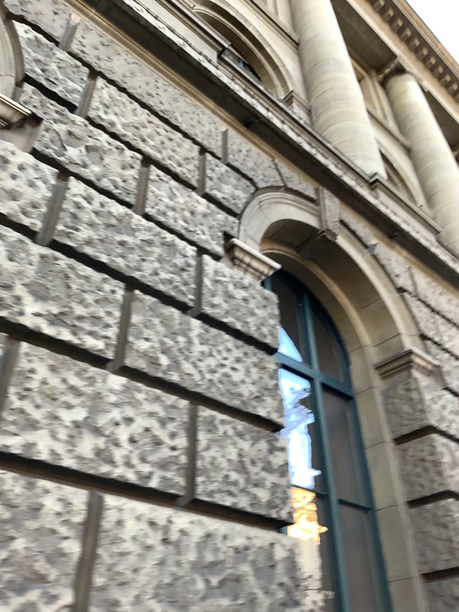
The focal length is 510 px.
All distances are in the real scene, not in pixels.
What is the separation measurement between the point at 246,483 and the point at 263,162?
2.83 meters

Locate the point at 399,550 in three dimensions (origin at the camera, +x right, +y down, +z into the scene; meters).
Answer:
(1.24, 1.82, 3.73)

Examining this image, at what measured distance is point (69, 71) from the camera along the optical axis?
3.11m

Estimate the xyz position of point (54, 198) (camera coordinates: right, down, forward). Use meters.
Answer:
(-0.86, -0.50, 2.55)

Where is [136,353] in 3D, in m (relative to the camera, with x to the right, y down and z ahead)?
(-0.44, 0.25, 2.42)

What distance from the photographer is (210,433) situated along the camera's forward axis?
2502 mm

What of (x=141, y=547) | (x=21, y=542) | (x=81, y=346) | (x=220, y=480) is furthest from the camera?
(x=220, y=480)

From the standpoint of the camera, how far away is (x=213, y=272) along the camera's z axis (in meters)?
3.15

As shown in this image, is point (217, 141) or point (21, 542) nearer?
point (21, 542)

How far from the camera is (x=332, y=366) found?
4863 mm

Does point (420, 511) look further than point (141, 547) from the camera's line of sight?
Yes

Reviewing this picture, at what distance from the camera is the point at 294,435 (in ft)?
13.6

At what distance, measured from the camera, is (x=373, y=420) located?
440cm

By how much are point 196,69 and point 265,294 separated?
2.02 meters

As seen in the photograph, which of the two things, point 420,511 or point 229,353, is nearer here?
point 229,353

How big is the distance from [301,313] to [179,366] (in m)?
2.41

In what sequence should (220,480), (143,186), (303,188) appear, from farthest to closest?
(303,188), (143,186), (220,480)

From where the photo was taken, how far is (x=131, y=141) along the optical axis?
127 inches

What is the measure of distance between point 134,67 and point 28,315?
2.34 meters

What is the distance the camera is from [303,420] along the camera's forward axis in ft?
13.8

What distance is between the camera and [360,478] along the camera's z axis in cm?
449

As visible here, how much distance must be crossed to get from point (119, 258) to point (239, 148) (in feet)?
6.61

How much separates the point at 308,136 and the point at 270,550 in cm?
383
